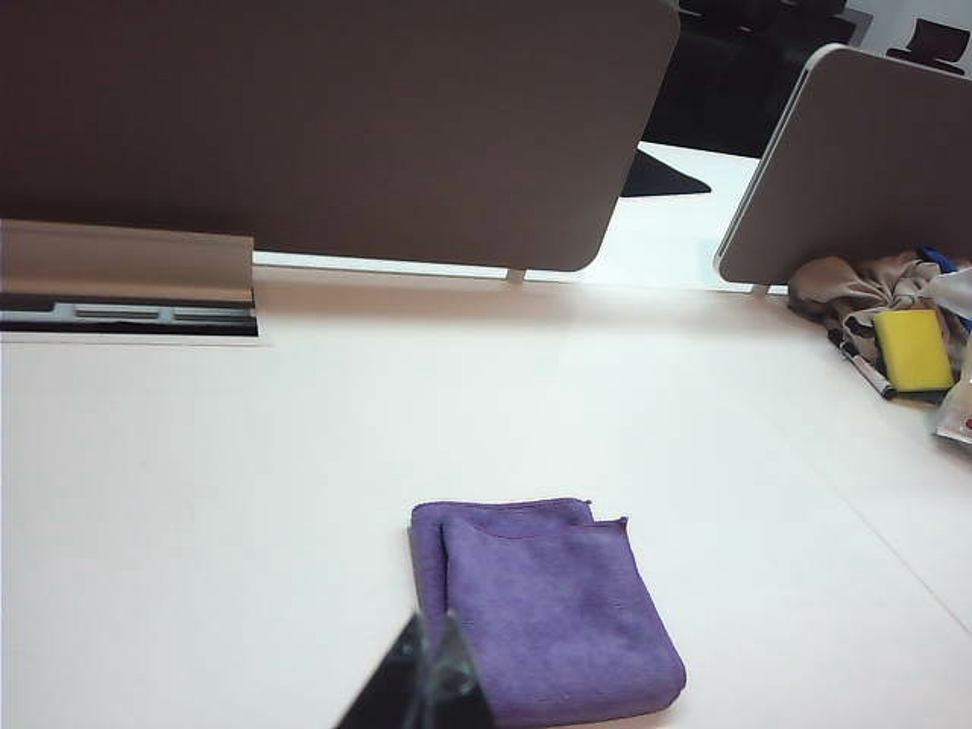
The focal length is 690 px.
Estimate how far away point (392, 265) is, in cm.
83.2
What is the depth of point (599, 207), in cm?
82.9
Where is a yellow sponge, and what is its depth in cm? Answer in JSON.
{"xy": [915, 347], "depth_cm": 86.2}
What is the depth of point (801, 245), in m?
0.977
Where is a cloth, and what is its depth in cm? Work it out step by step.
Location: (550, 606)
Opposite edges: (426, 624), (649, 593)
Size in pixels = sqrt((649 - 426)^2 + (624 - 593)^2) = 225 px
Physical size ≈ 15.5 cm
Distance = focal length * physical size / size in pixels = 690 * 15.5 / 225 = 47.5 cm
